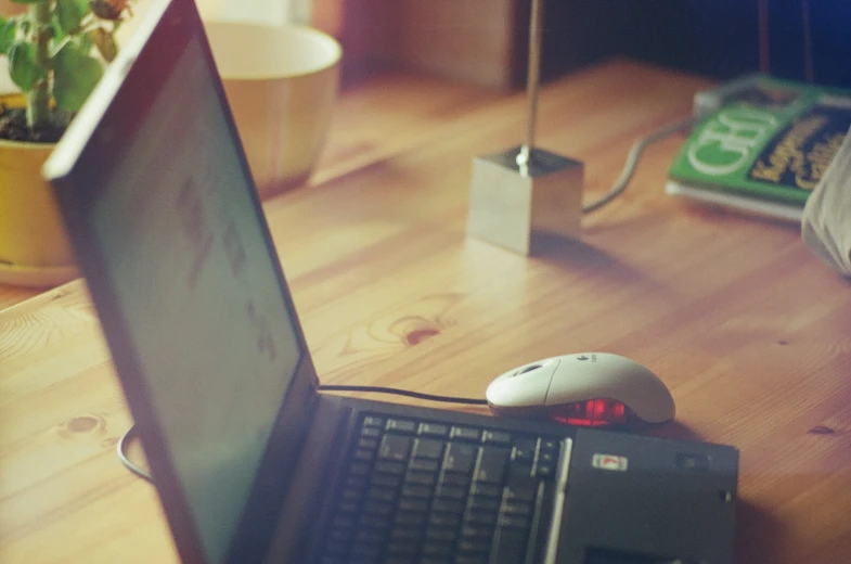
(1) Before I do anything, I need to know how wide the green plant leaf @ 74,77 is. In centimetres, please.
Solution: 3.2cm
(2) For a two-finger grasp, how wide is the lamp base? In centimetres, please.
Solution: 8.2cm
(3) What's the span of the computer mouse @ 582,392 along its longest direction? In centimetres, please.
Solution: 11.4cm
